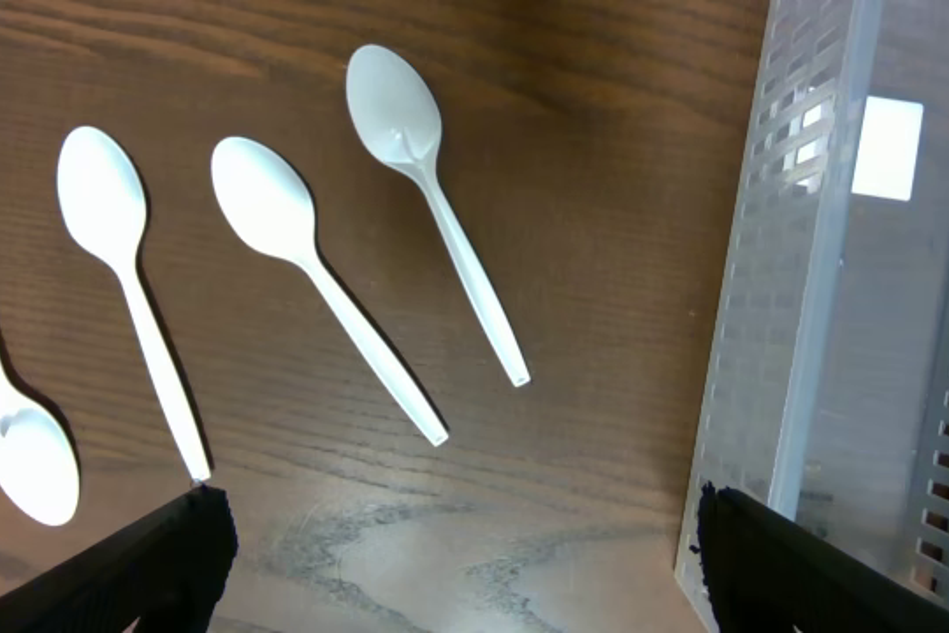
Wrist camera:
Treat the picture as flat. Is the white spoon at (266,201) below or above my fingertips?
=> Above
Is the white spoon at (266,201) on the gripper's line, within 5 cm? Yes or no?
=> No
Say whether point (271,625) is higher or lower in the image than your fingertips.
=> Lower
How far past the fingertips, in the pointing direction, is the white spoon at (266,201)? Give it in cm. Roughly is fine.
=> 18
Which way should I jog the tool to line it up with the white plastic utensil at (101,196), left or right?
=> left
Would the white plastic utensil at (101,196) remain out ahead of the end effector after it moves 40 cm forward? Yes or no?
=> No
